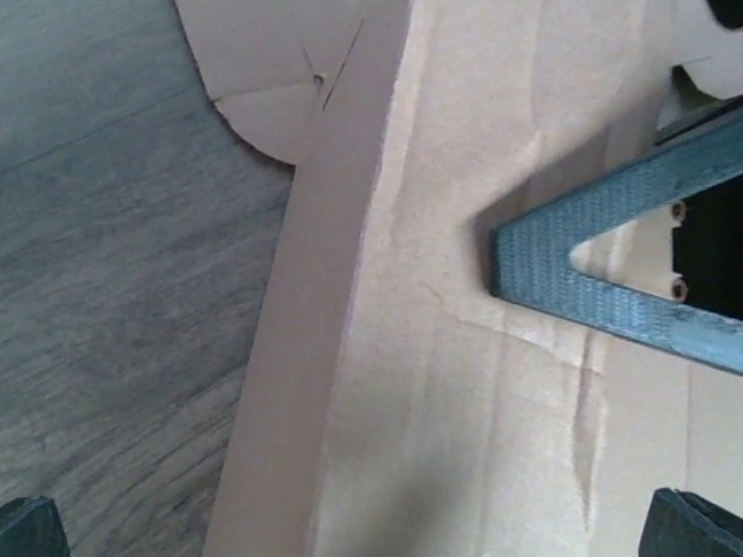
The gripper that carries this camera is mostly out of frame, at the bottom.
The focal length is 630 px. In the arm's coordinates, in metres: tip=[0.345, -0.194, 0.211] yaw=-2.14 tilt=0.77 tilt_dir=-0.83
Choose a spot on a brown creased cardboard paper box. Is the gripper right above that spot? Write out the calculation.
Brown creased cardboard paper box: at (449, 457)
Where the gripper would land: (330, 528)
Error right in the picture: about 0.024 m
Error up in the picture: about 0.012 m
Picture right, in the arm's axes = (cos(yaw), sin(yaw)) = (cos(-2.14), sin(-2.14)) = (-0.539, -0.842)
Picture up, in the arm's axes = (-sin(yaw), cos(yaw)) = (0.842, -0.539)
Move = error right * picture right + error up * picture up = 0.024 * (-0.539, -0.842) + 0.012 * (0.842, -0.539) = (-0.003, -0.027) m
New position = tip + move = (0.345, -0.194) + (-0.003, -0.027) = (0.342, -0.221) m
Distance to move = sqrt((-0.003)^2 + (-0.027)^2) = 0.027 m
Lined up (within 0.02 m)? 0.027 >= 0.02, so no
